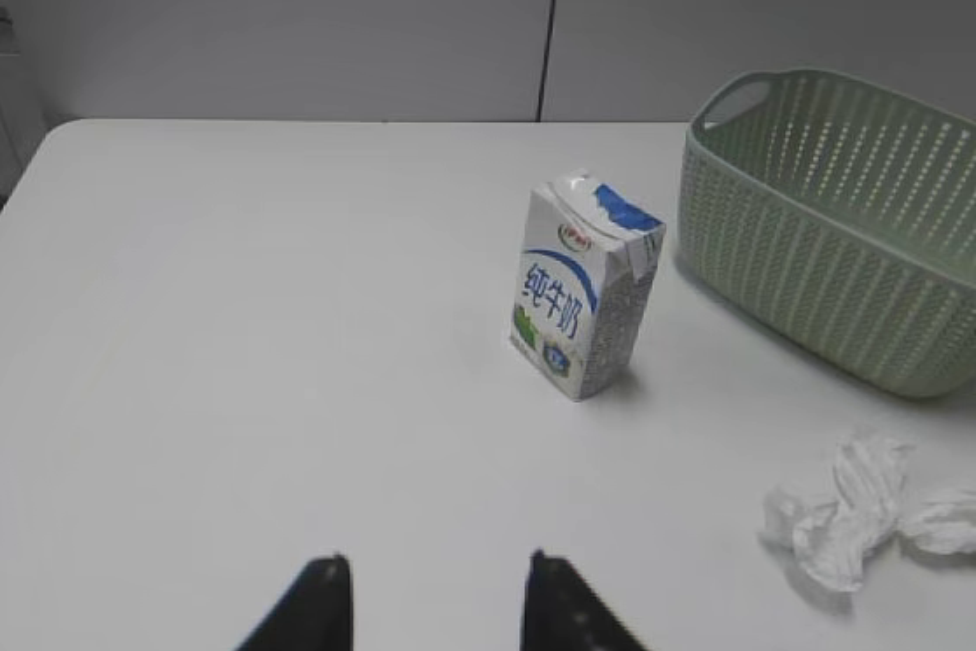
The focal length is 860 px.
Q: Compute the lateral displacement of the basket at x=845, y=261 from the center of the fingertips. Give it in centimeters. Return JSON. Positive means left.
A: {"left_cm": -21.9}
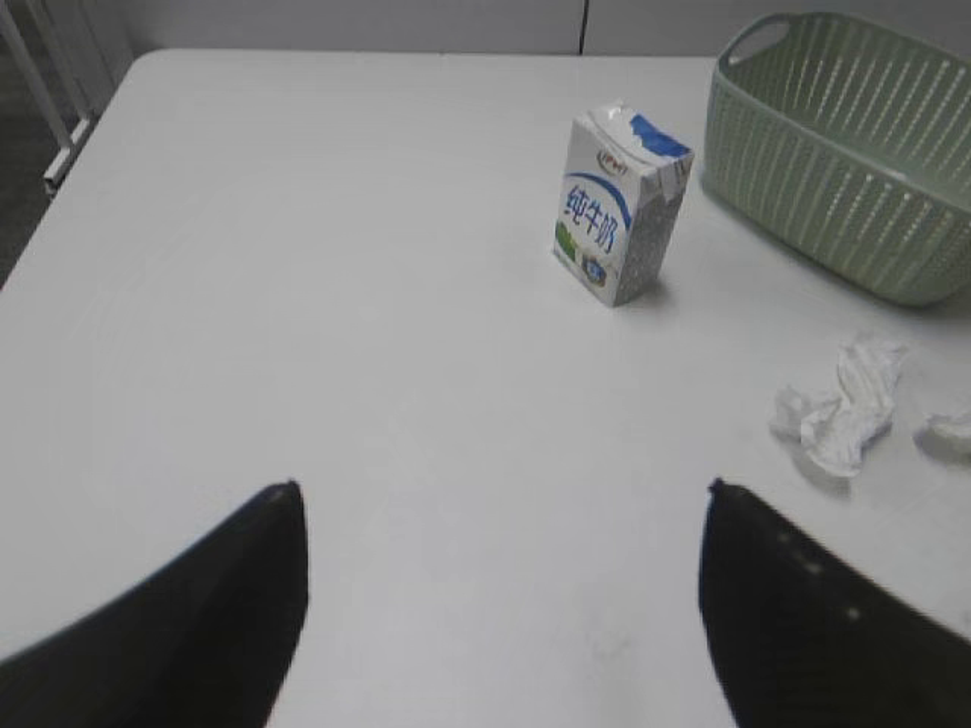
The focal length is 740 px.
Q: Compute the lateral displacement of the basket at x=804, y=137 from the center of the fingertips. Give it in centimeters. Return JSON. Use signs: + is left.
A: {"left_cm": -18.5}
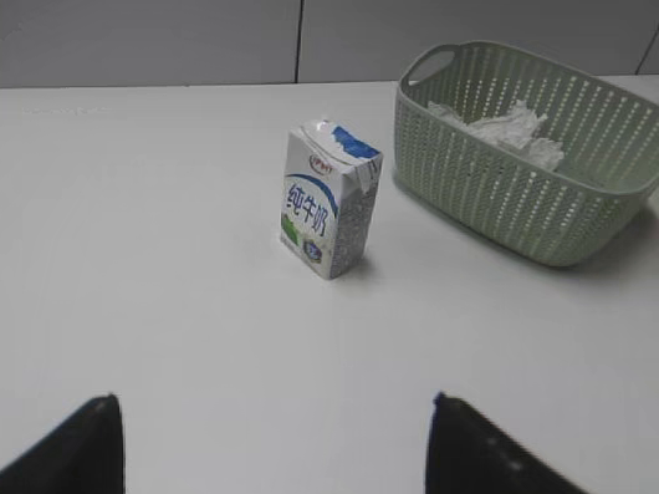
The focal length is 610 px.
Q: Compute the lateral displacement of the basket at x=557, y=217 from the center of the fingertips. Give it in centimeters. Return JSON. Positive means left.
A: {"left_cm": -21.3}
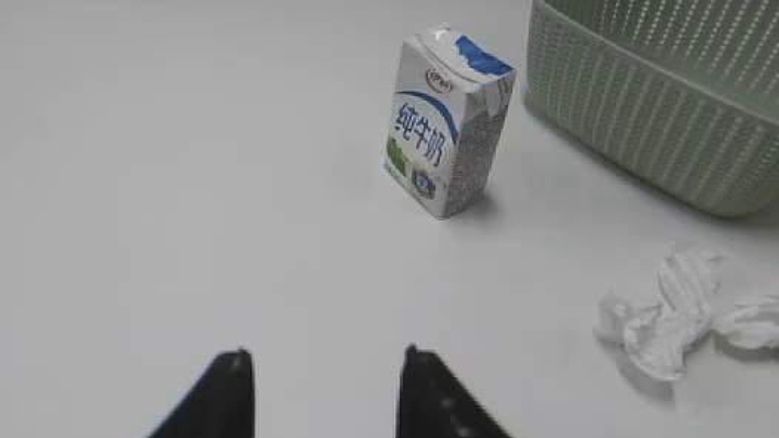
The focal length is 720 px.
Q: Compute the lateral displacement of the paper at x=754, y=327 from the center of the fingertips. Give it in centimeters. Return JSON. Positive means left.
A: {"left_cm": -25.0}
